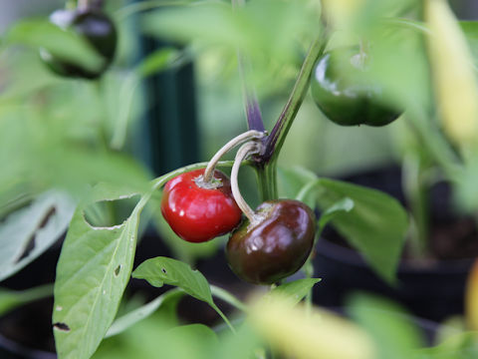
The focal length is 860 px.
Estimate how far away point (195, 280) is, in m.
0.259
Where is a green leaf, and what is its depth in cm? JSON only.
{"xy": [367, 222], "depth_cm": 33.3}
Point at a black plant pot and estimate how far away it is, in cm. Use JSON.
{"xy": [409, 288], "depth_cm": 48.1}
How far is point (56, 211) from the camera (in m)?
0.310
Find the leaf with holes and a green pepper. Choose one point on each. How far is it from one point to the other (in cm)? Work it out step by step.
Leaf with holes: at (178, 279), depth ≈ 25.3 cm
Green pepper: at (349, 90), depth ≈ 25.9 cm
Difference across the image ≈ 7.6 cm
Depth difference = 25.9 − 25.3 = 0.6 cm
Straight-line distance = √(difference across the image² + depth difference²) = √(7.6² + 0.6²) = 7.6 cm
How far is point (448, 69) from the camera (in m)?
0.174
